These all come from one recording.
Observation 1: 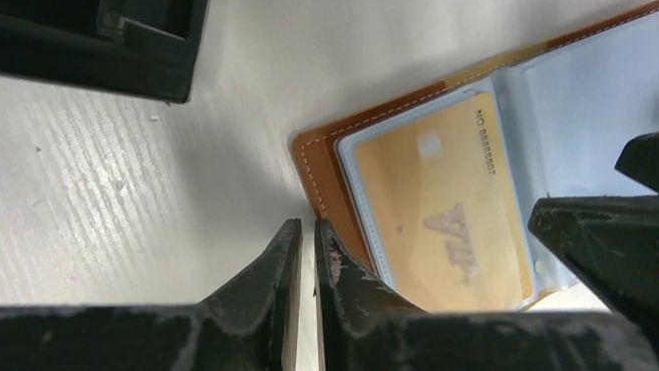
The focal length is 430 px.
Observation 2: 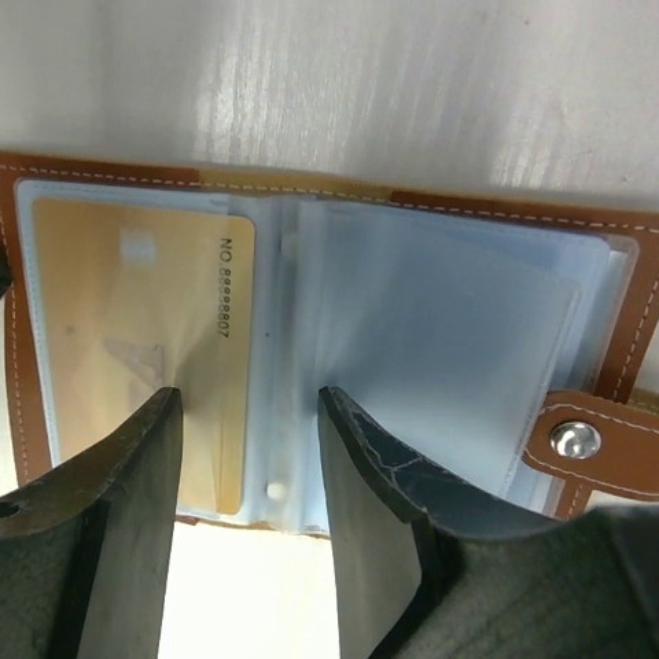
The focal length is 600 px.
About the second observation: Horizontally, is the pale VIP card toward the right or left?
left

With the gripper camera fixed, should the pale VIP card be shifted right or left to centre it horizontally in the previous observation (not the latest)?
left

